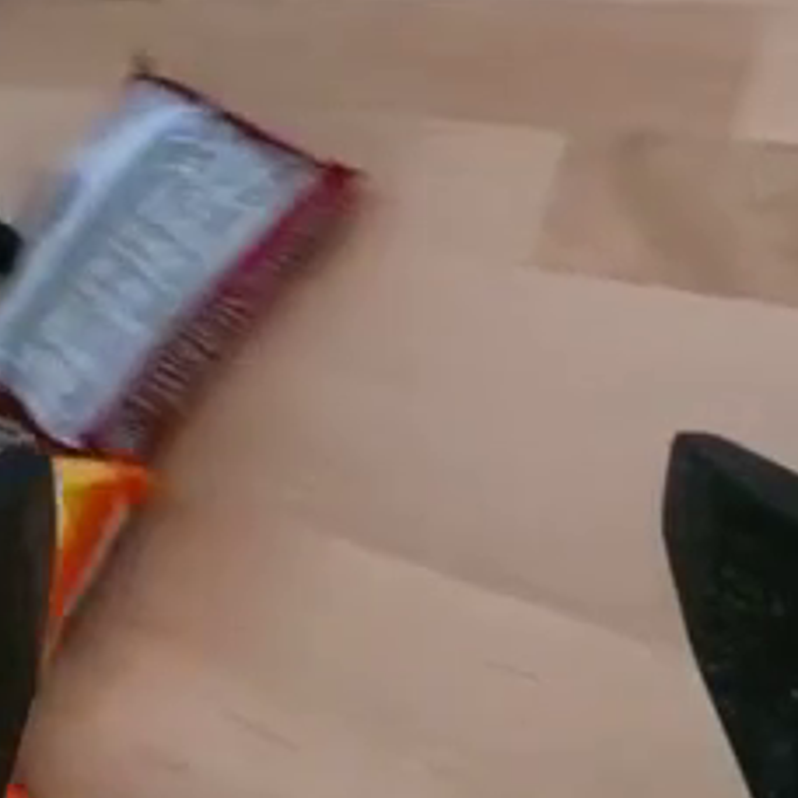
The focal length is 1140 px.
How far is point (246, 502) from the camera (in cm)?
36.2
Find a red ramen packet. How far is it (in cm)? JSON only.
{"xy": [194, 208], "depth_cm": 39.3}
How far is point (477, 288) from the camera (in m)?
0.349
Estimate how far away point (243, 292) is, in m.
0.383
